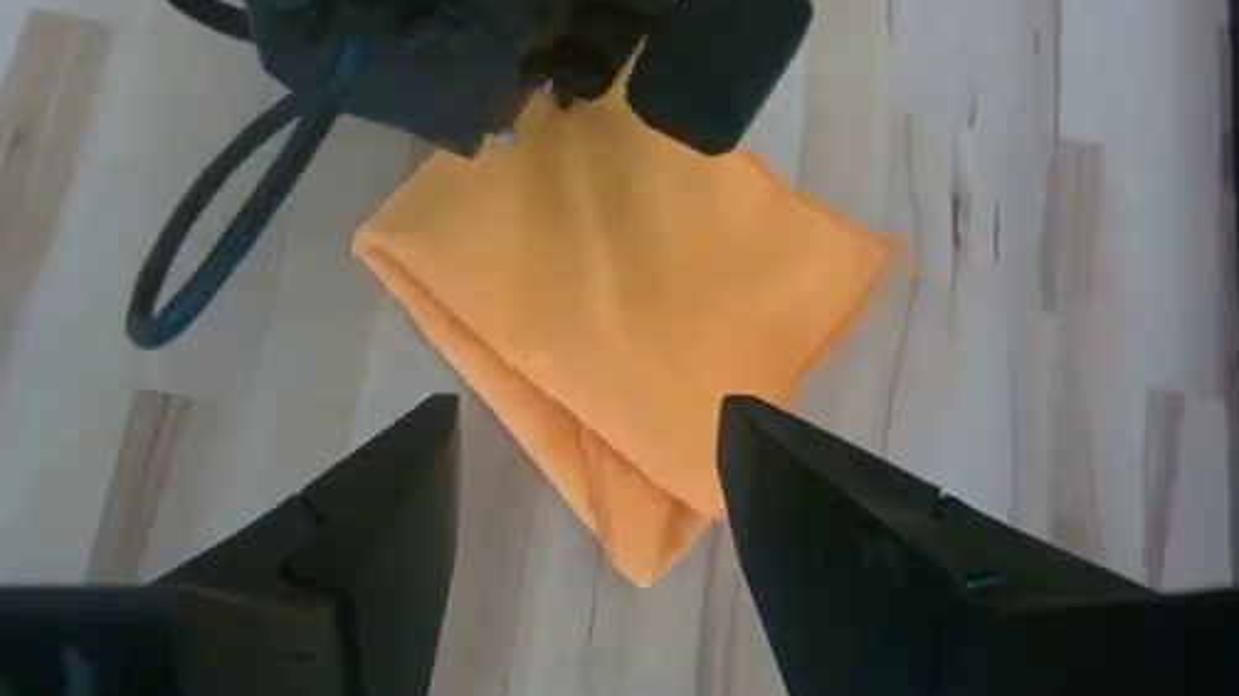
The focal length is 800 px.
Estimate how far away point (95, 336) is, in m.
0.323
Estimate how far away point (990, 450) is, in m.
0.356
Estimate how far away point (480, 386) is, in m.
0.336
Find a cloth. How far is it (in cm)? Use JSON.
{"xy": [620, 277], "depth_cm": 35.1}
